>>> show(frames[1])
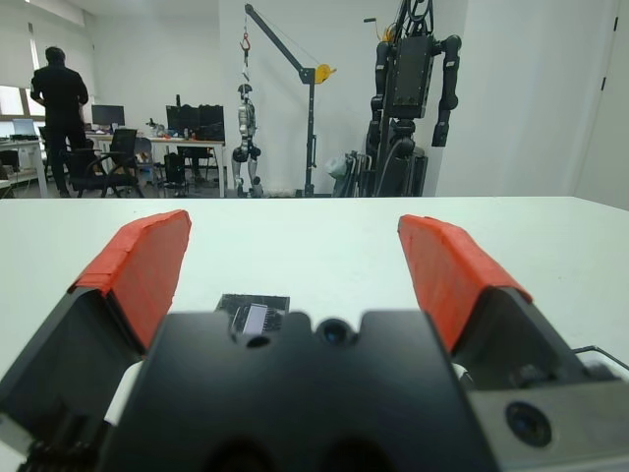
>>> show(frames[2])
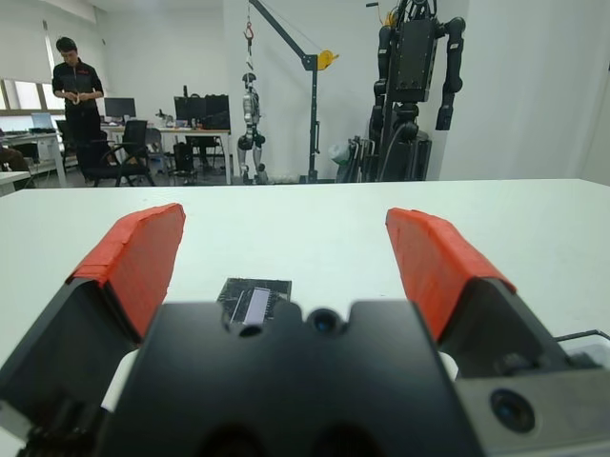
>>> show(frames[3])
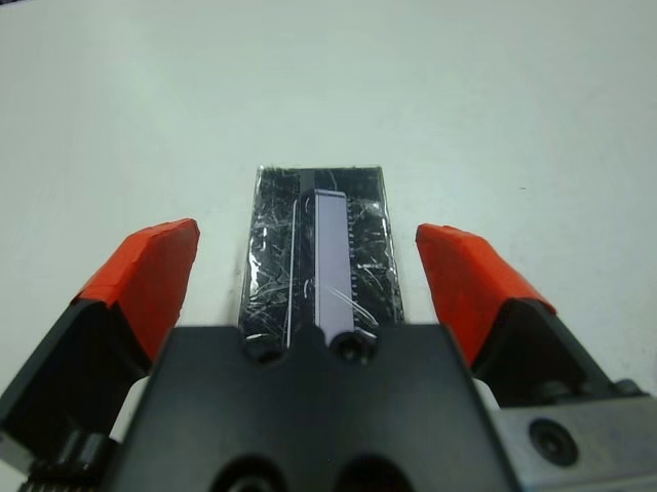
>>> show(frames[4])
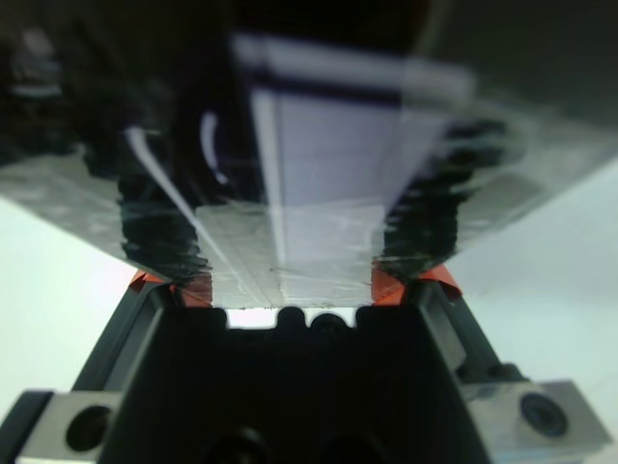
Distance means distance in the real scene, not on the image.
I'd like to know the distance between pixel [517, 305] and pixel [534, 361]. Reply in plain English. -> approx 0.03 m
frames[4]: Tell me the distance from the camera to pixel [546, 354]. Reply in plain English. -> It's roughly 0.15 m from the lens.
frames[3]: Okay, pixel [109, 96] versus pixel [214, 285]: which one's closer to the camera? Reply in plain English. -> The closer one is pixel [214, 285].
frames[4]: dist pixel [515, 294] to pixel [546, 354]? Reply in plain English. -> My estimate is 0.04 m.
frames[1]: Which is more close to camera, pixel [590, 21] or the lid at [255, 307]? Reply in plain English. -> I'd say the lid at [255, 307].
